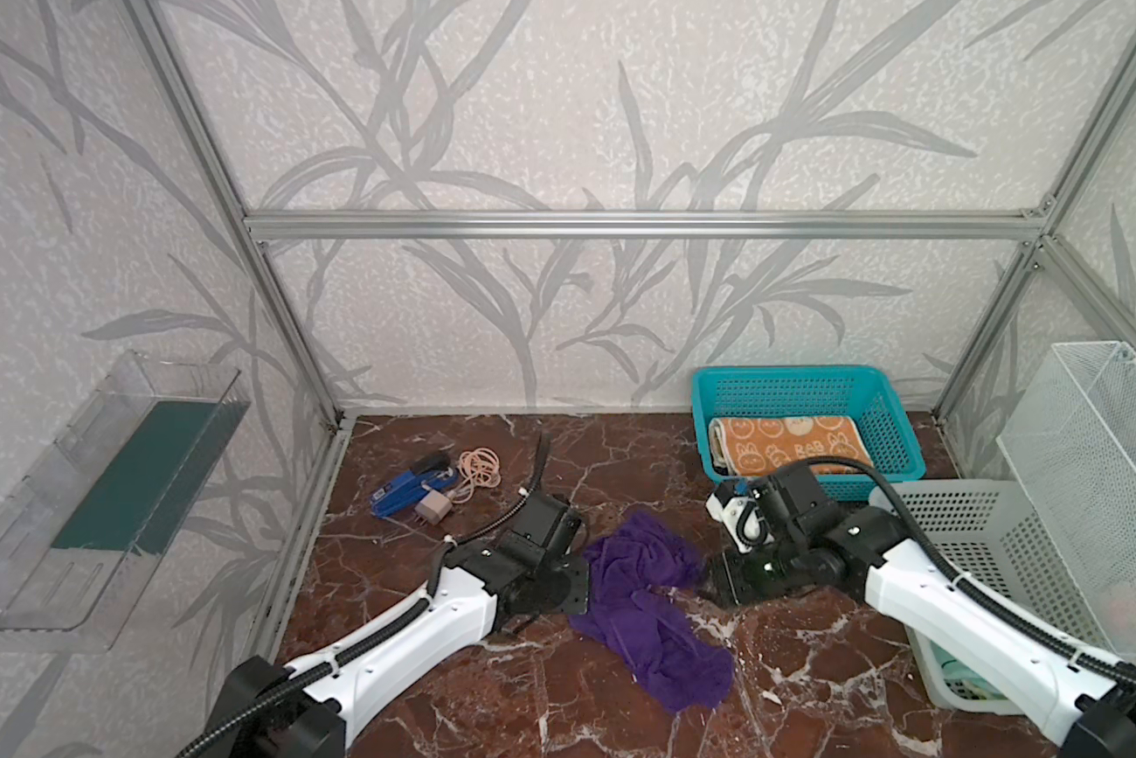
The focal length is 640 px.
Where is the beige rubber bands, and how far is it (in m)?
(479, 467), 1.148 m
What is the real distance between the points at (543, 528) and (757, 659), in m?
0.441
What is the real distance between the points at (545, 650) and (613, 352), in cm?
55.2
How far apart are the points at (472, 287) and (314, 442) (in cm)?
45.7
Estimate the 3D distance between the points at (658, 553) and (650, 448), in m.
0.264
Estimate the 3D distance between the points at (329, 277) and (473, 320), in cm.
24.0
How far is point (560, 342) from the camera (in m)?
1.176
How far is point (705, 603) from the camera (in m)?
0.990
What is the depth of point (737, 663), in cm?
92.8
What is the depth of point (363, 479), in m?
1.152
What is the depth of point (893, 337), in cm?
117.6
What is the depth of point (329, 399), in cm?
125.1
